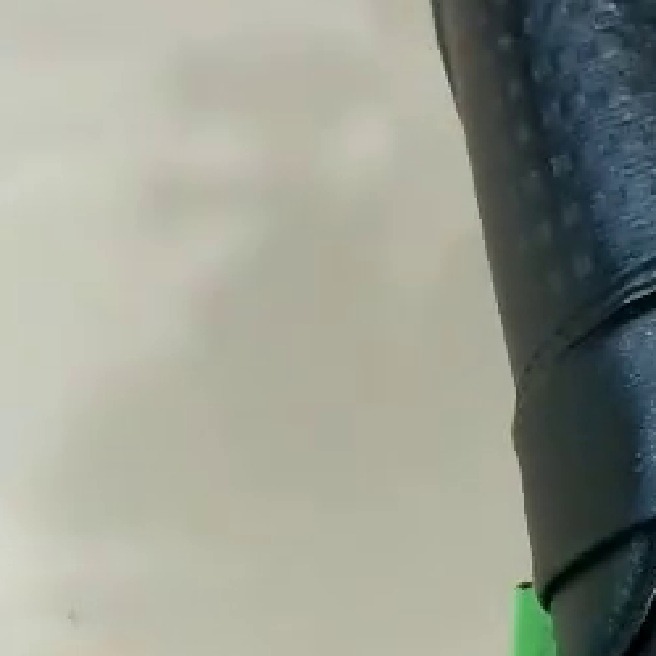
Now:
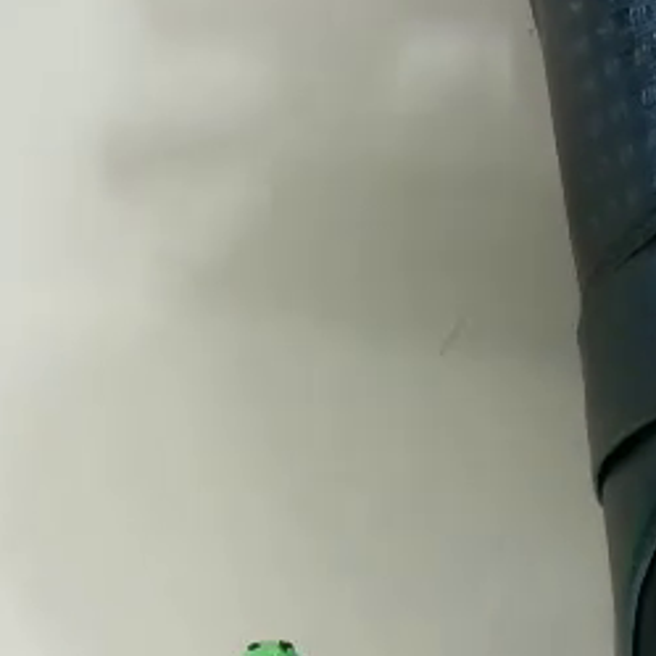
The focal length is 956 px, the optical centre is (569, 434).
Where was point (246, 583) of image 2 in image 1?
out of view
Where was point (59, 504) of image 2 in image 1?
out of view
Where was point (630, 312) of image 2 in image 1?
moved
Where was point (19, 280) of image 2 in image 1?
out of view
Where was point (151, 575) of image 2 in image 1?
out of view
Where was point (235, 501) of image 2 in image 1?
out of view
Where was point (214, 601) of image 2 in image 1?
out of view
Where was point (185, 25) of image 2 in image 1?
out of view
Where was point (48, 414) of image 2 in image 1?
out of view
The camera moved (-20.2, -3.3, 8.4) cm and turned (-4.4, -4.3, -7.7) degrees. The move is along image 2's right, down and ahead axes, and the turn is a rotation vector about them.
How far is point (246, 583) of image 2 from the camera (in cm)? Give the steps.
Same point in image 1: out of view, so can't triangulate
Estimated depth ≈ 21.4 cm
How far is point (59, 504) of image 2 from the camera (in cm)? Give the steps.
Same point in image 1: out of view, so can't triangulate
Estimated depth ≈ 20.0 cm
